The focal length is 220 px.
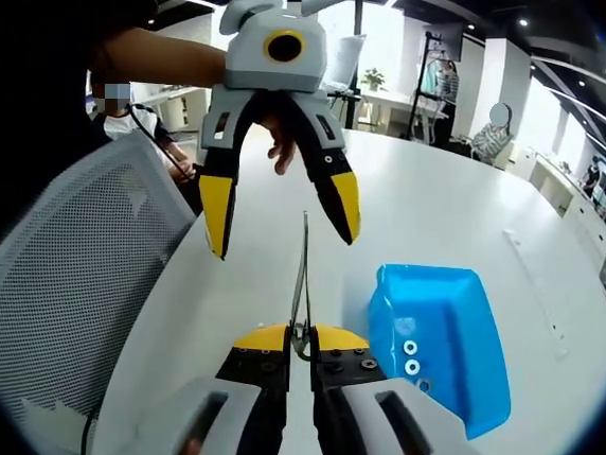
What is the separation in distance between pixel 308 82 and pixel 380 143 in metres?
0.533

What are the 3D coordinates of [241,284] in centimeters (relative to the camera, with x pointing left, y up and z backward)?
(6.7, -6.2, -22.9)

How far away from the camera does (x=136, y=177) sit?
0.226m

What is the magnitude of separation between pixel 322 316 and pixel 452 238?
25.5 cm

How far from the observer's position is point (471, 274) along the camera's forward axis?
0.607ft

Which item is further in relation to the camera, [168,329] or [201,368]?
[168,329]

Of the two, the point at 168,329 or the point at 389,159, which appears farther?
the point at 389,159

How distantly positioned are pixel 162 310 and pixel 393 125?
3008 millimetres

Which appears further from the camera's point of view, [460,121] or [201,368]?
[460,121]

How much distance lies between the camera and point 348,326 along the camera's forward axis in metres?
0.199

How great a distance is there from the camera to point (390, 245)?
0.287 meters

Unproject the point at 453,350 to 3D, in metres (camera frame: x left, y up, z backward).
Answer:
(-0.157, -0.128, -0.167)

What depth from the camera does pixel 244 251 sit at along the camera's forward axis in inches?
10.45

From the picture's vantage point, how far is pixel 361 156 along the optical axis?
514mm

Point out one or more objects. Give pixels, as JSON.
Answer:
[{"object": "tweezers", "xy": [302, 274]}, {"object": "container", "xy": [460, 391]}]

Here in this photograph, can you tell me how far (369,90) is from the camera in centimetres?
229.0

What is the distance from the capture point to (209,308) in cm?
20.3

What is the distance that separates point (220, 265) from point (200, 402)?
21.4cm
